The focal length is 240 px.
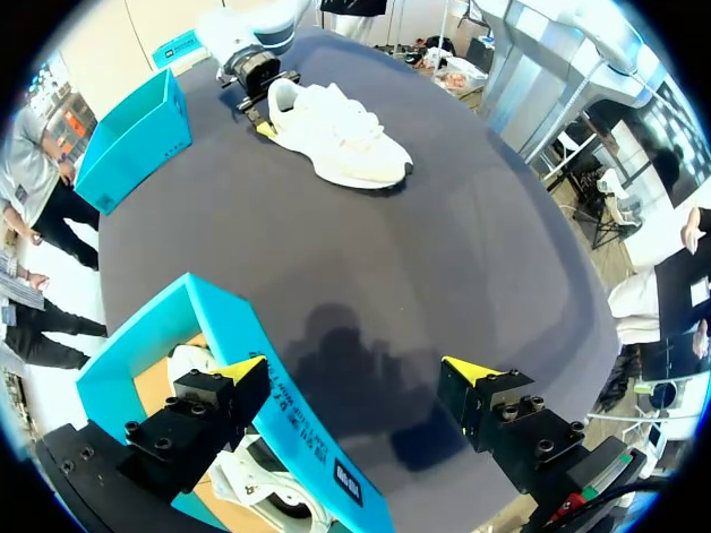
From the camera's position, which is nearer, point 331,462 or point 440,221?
point 331,462

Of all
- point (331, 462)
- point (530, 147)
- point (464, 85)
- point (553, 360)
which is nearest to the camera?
point (331, 462)

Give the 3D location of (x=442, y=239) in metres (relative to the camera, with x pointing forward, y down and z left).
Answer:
(0.352, -0.042, -0.134)

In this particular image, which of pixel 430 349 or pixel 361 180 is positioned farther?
pixel 361 180

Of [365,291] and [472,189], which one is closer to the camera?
[365,291]

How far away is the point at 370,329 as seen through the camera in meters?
0.31

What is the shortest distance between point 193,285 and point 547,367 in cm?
52.0

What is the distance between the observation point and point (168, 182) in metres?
0.37

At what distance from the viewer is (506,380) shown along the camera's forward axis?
0.217 ft

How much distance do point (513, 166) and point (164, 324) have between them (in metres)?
0.67

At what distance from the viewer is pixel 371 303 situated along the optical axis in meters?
0.32

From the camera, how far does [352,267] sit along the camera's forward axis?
1.085ft

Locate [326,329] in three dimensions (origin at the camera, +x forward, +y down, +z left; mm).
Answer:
(304, 83, 38)

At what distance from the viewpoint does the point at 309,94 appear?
31.9cm

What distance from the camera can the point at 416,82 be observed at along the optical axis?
1.629ft

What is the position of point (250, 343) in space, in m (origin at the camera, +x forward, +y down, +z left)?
(0.227, 0.081, 0.111)

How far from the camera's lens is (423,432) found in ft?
0.86

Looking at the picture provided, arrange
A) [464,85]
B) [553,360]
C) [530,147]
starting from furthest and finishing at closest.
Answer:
[464,85] > [530,147] > [553,360]

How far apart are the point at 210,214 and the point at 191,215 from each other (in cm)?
4.2

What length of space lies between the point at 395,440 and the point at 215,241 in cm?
39.8

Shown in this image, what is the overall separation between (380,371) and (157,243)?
0.43m

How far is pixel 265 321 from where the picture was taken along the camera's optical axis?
0.30 metres

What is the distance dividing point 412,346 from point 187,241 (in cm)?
39.1
